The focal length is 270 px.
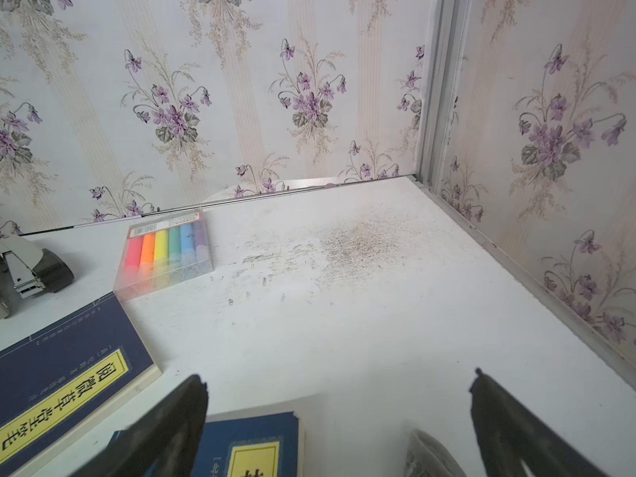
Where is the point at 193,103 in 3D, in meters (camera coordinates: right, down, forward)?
(-0.191, -0.194, 0.423)

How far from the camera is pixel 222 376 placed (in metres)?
0.217

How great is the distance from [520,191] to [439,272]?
172 mm

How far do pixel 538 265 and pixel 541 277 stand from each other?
1.4 centimetres

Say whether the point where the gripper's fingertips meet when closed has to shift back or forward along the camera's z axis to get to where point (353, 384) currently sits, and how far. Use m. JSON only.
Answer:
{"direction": "forward", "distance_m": 0.110}

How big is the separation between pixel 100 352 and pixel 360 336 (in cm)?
22.2

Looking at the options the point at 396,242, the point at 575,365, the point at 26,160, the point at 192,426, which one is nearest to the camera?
the point at 192,426

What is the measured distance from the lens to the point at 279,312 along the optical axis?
264 millimetres

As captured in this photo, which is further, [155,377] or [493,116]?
[493,116]

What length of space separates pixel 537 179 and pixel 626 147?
3.54 inches

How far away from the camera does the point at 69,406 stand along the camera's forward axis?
0.666ft

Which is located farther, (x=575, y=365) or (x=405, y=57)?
(x=405, y=57)

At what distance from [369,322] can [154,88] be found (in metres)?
0.433

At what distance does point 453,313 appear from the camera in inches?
9.92

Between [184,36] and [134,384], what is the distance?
0.406 metres

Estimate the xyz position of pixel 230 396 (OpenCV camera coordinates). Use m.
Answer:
(-0.065, 0.111, 0.205)

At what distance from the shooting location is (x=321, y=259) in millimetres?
323

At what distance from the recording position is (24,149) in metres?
0.414

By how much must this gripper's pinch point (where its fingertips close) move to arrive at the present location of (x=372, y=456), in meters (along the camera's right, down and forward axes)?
(0.030, 0.080, 0.075)

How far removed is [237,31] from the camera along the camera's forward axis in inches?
15.19

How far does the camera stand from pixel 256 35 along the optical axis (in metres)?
0.391

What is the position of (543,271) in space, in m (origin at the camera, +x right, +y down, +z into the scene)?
(0.289, 0.040, 0.329)

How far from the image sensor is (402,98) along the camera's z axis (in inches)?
18.29

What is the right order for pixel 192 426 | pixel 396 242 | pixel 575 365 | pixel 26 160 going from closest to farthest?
pixel 192 426
pixel 575 365
pixel 396 242
pixel 26 160

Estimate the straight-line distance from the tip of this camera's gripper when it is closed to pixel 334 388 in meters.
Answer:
0.123

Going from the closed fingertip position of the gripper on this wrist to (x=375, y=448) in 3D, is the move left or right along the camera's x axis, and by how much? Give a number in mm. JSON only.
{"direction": "right", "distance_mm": 33}

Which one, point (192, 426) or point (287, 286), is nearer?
point (192, 426)
